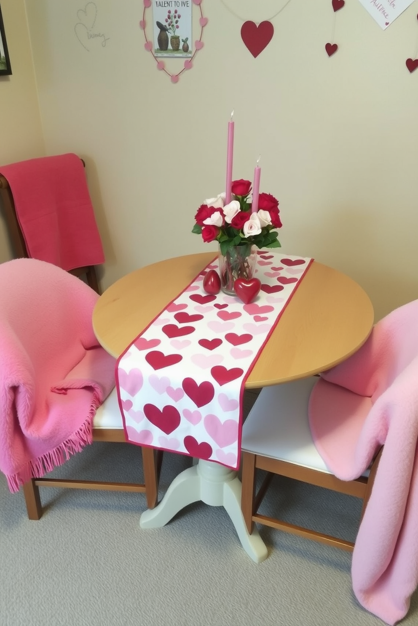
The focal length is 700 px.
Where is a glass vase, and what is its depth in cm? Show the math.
Pixel: (237, 265)
Opposite edges: (222, 290), (250, 243)
Size in pixels = √((250 - 222)² + (290 - 243)²) = 55 px
Actual size ≈ 17.6 cm
Distance = focal length × actual size / size in pixels = 700 × 17.6 / 55 = 224.0 cm
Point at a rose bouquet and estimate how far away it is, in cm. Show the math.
Pixel: (238, 230)
Opposite edges: (228, 292), (247, 180)
Size in pixels = √((247 - 228)² + (292 - 180)²) = 114 px
Actual size ≈ 35.0 cm
Distance = focal length × actual size / size in pixels = 700 × 35.0 / 114 = 214.9 cm
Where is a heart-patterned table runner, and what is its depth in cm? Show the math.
Pixel: (202, 364)
Opposite edges: (144, 444), (280, 255)
Size in pixels = √((280 - 144)² + (444 - 255)²) = 233 px
Actual size ≈ 67.6 cm
Distance = focal length × actual size / size in pixels = 700 × 67.6 / 233 = 203.1 cm
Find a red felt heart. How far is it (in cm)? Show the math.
Pixel: (256, 35)
Opposite edges: (249, 49), (266, 21)
Size in pixels = √((266 - 249)² + (49 - 21)²) = 33 px
Actual size ≈ 12.2 cm
Distance = focal length × actual size / size in pixels = 700 × 12.2 / 33 = 258.8 cm
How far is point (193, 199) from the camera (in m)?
2.977
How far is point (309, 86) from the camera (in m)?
2.576
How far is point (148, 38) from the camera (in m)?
2.729
